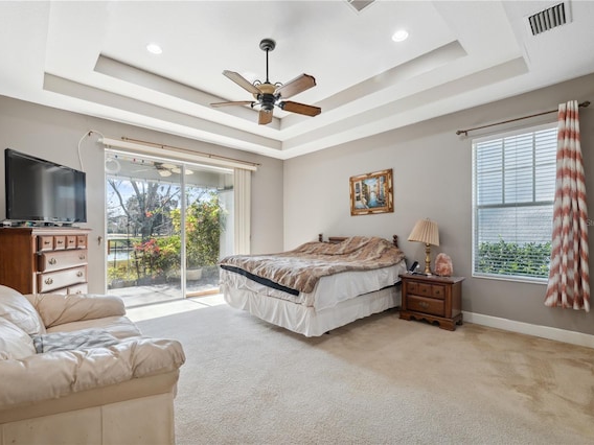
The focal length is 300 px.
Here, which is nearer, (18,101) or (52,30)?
(52,30)

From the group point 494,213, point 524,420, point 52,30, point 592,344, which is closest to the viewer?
point 524,420

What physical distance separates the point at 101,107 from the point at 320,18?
273 cm

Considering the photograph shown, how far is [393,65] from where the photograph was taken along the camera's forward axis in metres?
3.37

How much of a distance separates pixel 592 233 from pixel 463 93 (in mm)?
1853

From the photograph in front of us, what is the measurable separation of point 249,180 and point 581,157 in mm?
4532

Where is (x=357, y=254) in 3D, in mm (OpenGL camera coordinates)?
(870, -463, -4371)

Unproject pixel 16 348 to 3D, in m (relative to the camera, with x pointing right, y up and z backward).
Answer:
(-1.04, -0.46, -1.07)

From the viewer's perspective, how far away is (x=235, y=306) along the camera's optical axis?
3927 millimetres

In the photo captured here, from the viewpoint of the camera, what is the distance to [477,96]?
11.2ft

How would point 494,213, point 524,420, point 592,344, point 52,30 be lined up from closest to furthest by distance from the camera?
point 524,420, point 52,30, point 592,344, point 494,213

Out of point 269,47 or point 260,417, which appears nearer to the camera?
point 260,417

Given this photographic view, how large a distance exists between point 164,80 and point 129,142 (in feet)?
3.57

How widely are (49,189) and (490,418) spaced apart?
13.6 feet

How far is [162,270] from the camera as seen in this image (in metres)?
4.71

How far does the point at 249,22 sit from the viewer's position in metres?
2.63

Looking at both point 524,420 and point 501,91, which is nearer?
point 524,420

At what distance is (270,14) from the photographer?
2.53 metres

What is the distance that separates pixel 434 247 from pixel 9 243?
4.51 m

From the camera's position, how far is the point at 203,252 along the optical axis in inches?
205

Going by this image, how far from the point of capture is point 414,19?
2624 mm

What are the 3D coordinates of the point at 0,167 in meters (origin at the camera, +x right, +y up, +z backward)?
(-3.24, 0.60, -3.17)

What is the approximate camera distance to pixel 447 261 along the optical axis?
12.1ft
